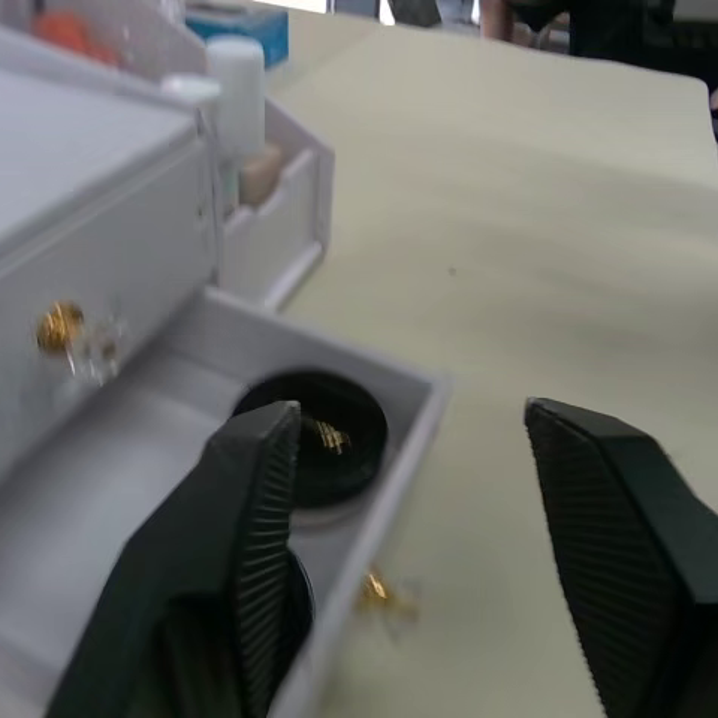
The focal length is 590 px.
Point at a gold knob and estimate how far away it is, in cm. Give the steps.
Position in the image: (63, 322)
Edge pixels: (42, 350), (75, 304)
Size in pixels = sqrt((75 - 42)^2 + (350 - 304)^2) = 57 px
True size: about 1.4 cm
Distance = focal length * true size / size in pixels = 590 * 1.4 / 57 = 14.5 cm
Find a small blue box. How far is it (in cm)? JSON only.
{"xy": [256, 21], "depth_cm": 55.6}
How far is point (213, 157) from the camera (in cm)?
19.8
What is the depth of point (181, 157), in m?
0.182
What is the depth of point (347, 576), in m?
0.148
